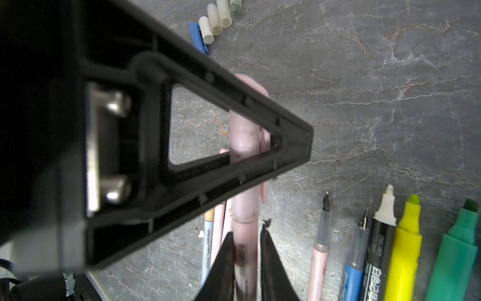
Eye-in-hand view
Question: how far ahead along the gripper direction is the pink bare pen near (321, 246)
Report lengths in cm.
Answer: Roughly 3.1 centimeters.

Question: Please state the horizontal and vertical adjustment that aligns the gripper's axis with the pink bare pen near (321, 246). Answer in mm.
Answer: To line the gripper up with the pink bare pen near (321, 246) in its own frame, it should move 65 millimeters to the right and 51 millimeters down.

